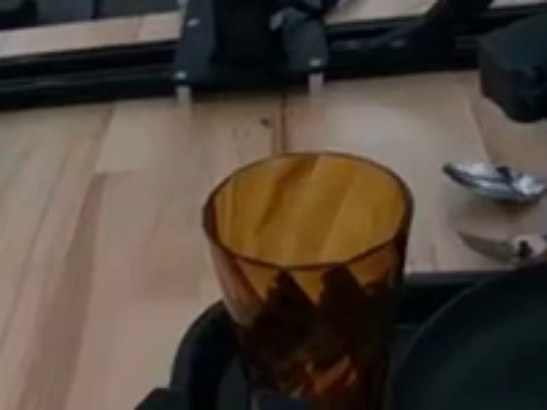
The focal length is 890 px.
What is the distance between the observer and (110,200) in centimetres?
63.6

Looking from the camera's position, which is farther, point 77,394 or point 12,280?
point 12,280

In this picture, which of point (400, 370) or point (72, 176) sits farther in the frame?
point (72, 176)

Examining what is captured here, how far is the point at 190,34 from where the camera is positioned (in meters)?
0.77

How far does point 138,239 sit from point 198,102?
0.647 feet

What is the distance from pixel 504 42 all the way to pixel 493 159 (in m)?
0.17

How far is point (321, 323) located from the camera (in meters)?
0.38

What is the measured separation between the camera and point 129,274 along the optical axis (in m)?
0.56

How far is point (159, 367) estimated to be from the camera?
485mm

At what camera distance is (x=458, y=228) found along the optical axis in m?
0.57

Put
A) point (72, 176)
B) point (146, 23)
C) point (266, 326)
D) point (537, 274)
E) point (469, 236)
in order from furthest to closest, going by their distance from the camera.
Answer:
point (146, 23) > point (72, 176) > point (469, 236) > point (537, 274) > point (266, 326)

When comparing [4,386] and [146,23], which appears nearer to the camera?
[4,386]

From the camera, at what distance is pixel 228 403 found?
45.3 cm

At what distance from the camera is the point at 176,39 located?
827mm

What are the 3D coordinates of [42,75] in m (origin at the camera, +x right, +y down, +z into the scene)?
(-0.211, -0.118, 0.797)

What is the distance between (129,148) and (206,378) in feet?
0.94

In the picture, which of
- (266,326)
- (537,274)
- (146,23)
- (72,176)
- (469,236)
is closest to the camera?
(266,326)

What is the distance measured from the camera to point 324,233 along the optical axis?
0.43 m

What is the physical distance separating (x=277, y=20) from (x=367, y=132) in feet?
0.43

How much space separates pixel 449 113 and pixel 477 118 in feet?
0.07

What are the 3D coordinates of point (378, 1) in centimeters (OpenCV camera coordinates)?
(9.6, -19.2, 88.6)

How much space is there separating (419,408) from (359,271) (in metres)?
0.09

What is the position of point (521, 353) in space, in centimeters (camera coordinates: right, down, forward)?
(11.9, 7.4, 44.7)
